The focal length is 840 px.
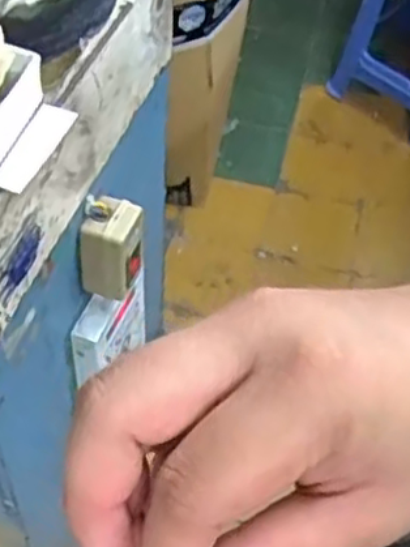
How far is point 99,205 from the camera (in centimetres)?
85.2

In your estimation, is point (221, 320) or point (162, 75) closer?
point (221, 320)

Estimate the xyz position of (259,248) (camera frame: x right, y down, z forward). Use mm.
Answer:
(125, -58, 1956)

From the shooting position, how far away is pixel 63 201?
0.769m

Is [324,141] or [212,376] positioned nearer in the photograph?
[212,376]

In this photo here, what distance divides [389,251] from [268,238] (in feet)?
0.937

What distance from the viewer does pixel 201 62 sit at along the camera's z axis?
1.660 meters

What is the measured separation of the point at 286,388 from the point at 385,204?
6.119ft

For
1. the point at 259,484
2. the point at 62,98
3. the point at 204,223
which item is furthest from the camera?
the point at 204,223

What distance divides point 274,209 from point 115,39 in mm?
1214

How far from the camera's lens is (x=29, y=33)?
0.675m

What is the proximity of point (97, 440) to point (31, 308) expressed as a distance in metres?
0.564

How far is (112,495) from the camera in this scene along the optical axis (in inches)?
9.60

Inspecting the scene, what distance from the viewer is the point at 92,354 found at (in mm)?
962

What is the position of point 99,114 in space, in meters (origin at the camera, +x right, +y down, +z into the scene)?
(-0.101, -0.153, 0.796)

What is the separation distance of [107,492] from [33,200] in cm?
49.4

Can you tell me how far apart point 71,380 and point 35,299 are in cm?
20.4

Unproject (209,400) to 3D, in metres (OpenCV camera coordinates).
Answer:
(0.001, 0.037, 0.245)

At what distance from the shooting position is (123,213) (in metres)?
0.867

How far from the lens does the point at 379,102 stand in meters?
2.258

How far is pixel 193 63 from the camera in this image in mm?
1656

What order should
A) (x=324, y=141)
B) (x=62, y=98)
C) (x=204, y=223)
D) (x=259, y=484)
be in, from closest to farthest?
1. (x=259, y=484)
2. (x=62, y=98)
3. (x=204, y=223)
4. (x=324, y=141)

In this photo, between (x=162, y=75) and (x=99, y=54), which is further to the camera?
(x=162, y=75)
